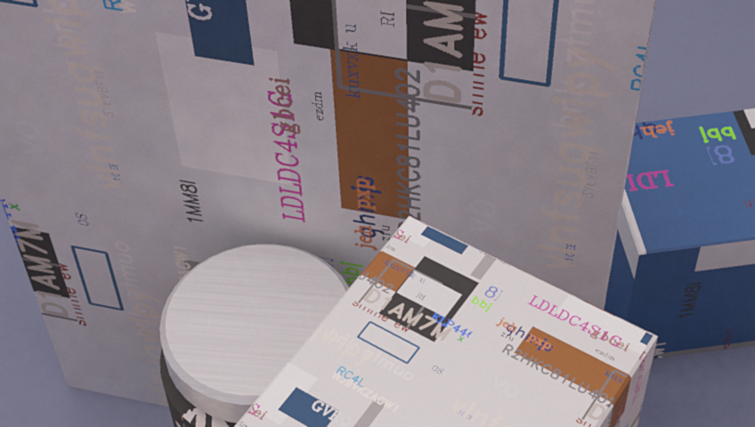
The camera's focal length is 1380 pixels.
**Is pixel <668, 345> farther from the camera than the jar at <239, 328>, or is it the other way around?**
pixel <668, 345>

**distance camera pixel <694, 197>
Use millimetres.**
524

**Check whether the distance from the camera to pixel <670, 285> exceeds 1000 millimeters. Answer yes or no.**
No

